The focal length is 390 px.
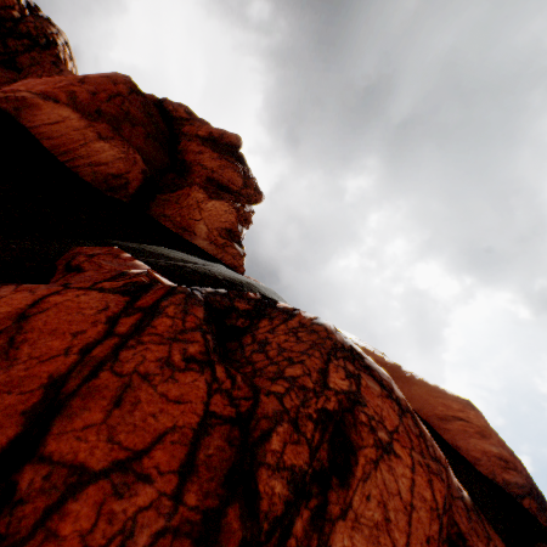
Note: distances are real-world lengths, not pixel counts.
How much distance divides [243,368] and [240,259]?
11.2 metres

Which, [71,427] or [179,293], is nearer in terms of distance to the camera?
[71,427]

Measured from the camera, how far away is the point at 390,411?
4.44 m

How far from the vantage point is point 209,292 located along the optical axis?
5.14m

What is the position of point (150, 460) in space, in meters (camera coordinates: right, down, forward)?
(-0.95, 1.43, 3.04)

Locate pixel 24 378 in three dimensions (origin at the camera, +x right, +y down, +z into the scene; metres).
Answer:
(-2.40, 1.01, 3.77)

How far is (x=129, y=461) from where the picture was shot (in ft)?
9.99

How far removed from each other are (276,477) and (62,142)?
16006 millimetres

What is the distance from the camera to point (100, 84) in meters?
17.1

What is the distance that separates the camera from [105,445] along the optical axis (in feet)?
10.2

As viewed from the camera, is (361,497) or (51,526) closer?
(51,526)

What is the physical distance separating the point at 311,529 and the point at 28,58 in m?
37.3

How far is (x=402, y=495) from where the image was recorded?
12.7 ft

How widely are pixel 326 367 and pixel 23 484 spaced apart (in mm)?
2851

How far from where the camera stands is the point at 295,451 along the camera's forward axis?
136 inches

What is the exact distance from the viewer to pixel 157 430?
3247mm

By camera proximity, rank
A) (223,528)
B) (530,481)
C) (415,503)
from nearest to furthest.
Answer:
(223,528) → (415,503) → (530,481)

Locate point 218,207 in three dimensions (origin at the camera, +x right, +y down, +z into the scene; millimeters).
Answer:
(-2296, -2764, 15994)

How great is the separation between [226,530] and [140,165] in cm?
1584

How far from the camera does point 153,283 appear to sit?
488 centimetres

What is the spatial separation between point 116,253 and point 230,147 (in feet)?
49.3

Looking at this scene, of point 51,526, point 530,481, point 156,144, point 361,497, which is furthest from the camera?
point 156,144

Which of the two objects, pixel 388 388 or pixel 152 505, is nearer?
pixel 152 505
